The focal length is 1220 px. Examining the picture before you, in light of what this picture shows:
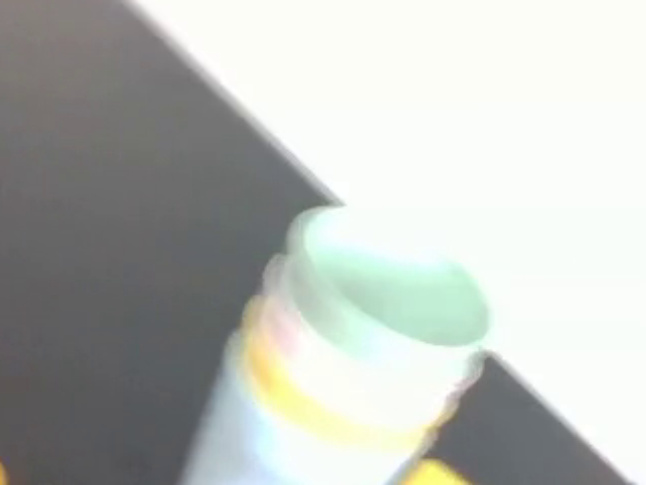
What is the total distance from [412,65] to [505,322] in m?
0.16

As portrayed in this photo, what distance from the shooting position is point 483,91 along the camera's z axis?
2.237 feet

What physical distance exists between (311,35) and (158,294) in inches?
9.92

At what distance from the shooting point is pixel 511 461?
1.865 feet

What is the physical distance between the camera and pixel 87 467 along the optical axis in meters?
0.45

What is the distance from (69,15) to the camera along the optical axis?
78.0cm

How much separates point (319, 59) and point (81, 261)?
251 millimetres

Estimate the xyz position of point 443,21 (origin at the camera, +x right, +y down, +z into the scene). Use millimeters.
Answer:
(68, -126, 693)

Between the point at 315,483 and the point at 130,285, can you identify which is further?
the point at 130,285

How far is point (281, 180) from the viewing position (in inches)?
28.07

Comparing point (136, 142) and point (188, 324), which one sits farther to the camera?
point (136, 142)

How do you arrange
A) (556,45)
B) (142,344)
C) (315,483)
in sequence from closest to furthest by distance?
(315,483)
(142,344)
(556,45)

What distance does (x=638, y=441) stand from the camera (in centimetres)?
65.3

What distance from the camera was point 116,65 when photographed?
0.75 m

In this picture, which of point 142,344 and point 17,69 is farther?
point 17,69

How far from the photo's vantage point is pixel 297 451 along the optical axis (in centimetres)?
36.9

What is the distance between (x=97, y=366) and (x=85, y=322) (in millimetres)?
29

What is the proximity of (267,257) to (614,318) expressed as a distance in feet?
0.63

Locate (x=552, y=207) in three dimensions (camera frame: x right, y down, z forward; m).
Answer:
(0.125, -0.020, 0.662)

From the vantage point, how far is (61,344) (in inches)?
19.80

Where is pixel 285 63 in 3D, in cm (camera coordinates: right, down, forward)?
(-2.3, -11.2, 76.8)

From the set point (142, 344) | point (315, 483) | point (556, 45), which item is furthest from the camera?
point (556, 45)

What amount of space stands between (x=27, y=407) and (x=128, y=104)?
0.29 m
